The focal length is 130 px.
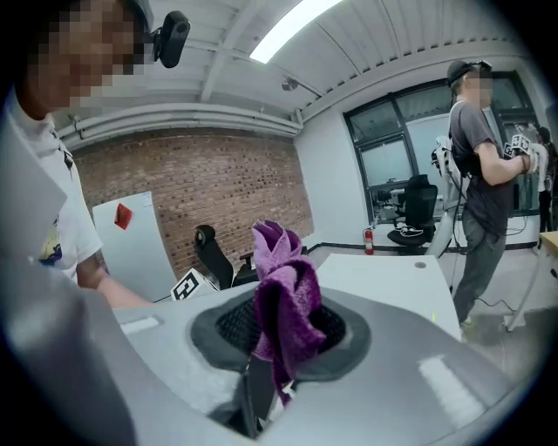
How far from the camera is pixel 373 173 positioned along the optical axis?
77.14 inches

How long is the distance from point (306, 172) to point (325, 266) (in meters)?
2.31

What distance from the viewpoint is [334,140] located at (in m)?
2.02

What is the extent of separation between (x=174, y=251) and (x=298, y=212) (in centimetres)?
211.1

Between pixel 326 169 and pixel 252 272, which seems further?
pixel 326 169

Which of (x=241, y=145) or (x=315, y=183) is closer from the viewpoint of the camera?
(x=241, y=145)

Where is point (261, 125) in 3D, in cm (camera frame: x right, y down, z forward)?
(-35.3, -154.2, 185.2)

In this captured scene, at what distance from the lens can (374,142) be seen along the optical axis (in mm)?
1764

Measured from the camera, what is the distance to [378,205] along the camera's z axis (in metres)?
2.07

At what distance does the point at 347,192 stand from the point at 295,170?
1129 mm

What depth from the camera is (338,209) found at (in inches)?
91.50

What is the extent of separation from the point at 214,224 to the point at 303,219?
1.70 metres

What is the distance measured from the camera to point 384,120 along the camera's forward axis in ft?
5.09

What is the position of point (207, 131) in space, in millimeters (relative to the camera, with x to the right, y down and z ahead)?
(-1102, -1281, 1527)

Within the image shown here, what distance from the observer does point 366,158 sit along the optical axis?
6.474 feet

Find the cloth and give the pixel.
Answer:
(283, 296)

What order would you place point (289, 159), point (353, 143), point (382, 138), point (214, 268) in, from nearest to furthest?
point (214, 268), point (382, 138), point (353, 143), point (289, 159)

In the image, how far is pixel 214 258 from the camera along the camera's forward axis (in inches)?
43.45
